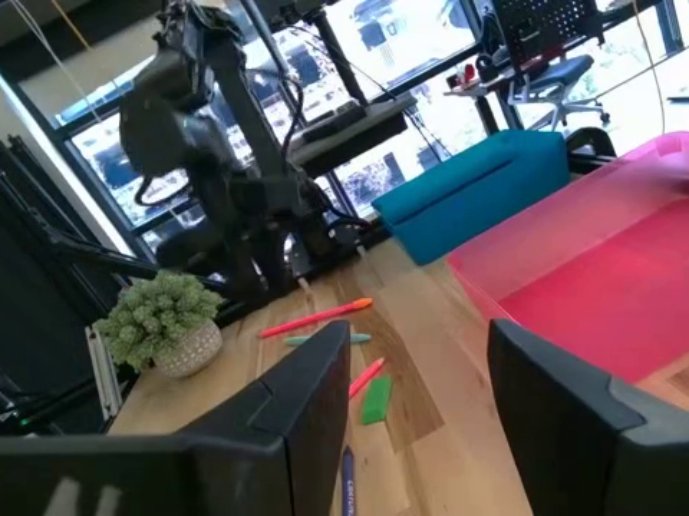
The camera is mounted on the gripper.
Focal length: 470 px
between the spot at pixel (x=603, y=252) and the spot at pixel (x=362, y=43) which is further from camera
spot at pixel (x=362, y=43)
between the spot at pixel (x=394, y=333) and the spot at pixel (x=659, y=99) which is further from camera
spot at pixel (x=659, y=99)
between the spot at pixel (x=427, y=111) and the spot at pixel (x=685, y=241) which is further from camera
spot at pixel (x=427, y=111)
